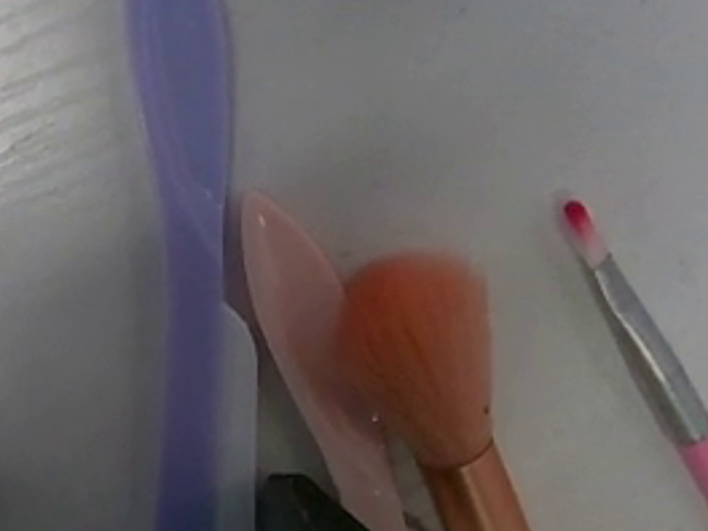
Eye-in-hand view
- point <687, 186> camera distance: 6 in.
- depth reading for point <46, 486>: 6 in.
- point <414, 146> depth (from camera): 6 in.
- viewer distance to point <425, 122>: 6 in.
